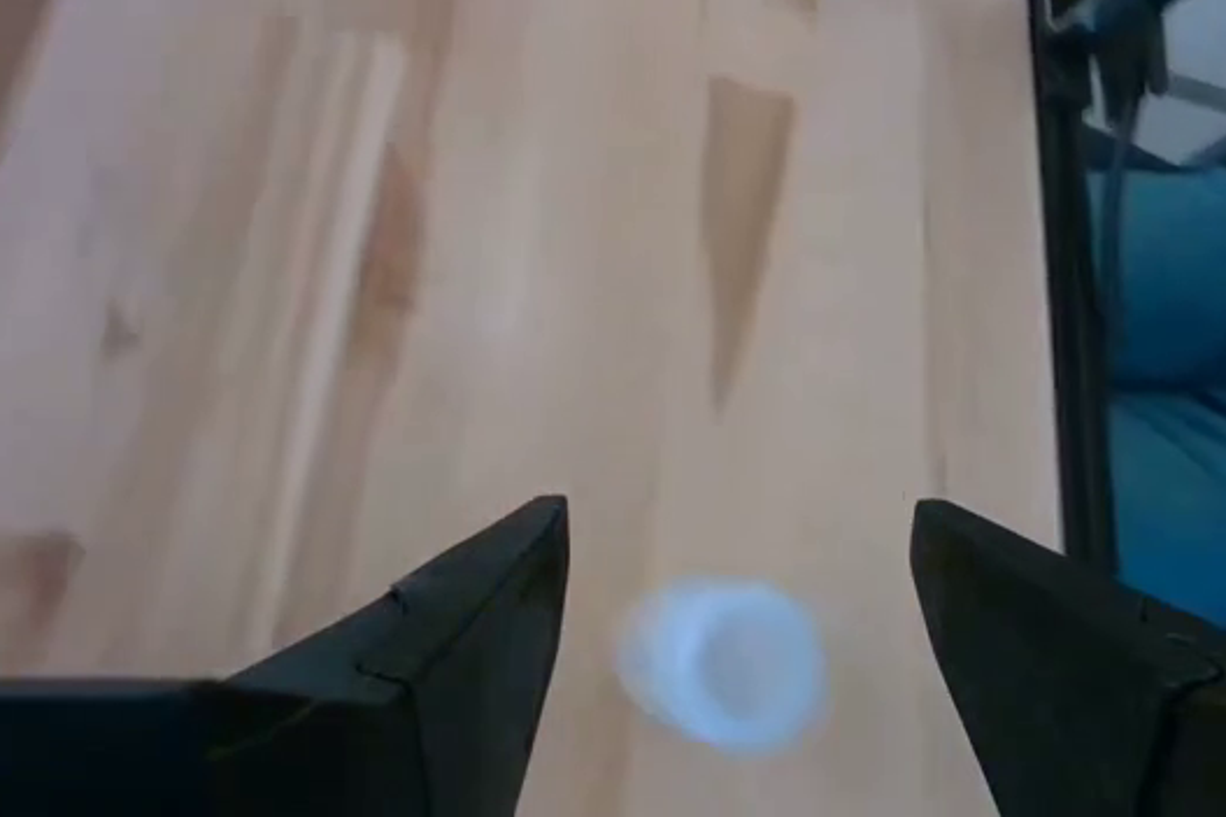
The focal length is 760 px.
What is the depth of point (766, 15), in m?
0.269
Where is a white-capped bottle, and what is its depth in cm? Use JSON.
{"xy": [722, 666], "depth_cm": 20.8}
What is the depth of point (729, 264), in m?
0.240
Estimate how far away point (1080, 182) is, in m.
0.287
